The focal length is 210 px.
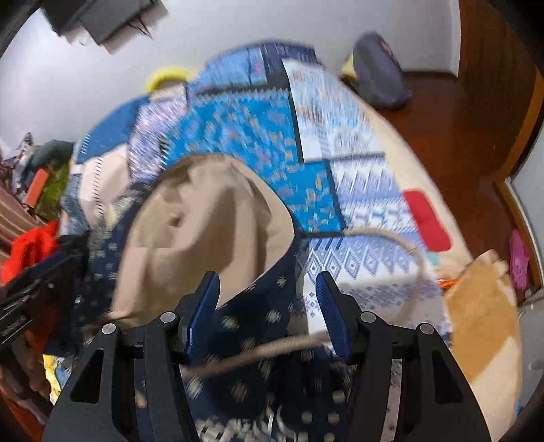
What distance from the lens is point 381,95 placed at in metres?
0.819

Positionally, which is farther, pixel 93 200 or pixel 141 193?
pixel 93 200

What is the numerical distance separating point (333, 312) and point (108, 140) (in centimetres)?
59.5

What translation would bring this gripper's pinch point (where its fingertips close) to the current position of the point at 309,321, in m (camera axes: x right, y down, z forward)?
(0.034, 0.040, 0.022)

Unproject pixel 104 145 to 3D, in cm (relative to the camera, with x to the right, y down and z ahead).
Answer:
(-41.4, -20.8, 39.3)

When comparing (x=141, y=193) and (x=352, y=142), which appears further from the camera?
(x=352, y=142)

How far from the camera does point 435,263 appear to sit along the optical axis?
0.488ft

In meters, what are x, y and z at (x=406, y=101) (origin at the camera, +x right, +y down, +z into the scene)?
(0.786, -0.691, 0.816)

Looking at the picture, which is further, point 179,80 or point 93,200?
point 179,80

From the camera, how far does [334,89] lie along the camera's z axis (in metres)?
0.302

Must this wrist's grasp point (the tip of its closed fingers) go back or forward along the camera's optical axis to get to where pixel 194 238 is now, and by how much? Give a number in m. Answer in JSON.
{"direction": "forward", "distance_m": 0.021}

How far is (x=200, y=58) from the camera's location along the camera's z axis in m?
0.855

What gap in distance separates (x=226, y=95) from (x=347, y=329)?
1.168ft

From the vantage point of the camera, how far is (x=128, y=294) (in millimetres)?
126

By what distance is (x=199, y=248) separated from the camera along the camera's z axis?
6.01 inches

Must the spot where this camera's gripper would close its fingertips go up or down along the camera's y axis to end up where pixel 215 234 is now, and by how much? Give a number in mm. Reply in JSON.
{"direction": "up", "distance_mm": 29}

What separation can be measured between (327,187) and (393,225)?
89 millimetres

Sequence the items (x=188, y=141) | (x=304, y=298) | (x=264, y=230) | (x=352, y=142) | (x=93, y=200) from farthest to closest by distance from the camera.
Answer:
(x=93, y=200) > (x=188, y=141) > (x=352, y=142) > (x=264, y=230) > (x=304, y=298)

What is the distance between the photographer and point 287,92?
29.8cm

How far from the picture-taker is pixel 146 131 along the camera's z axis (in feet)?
1.308

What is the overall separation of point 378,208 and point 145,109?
0.567 m

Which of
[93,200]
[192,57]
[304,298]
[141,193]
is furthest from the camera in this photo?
[192,57]

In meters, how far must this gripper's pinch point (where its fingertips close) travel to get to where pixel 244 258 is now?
0.041

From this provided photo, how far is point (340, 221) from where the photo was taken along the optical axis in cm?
20.2

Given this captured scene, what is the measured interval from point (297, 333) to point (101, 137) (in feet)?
2.036

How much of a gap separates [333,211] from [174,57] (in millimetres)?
1239

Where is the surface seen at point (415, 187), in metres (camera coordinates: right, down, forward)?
(0.201, -0.051, 0.224)
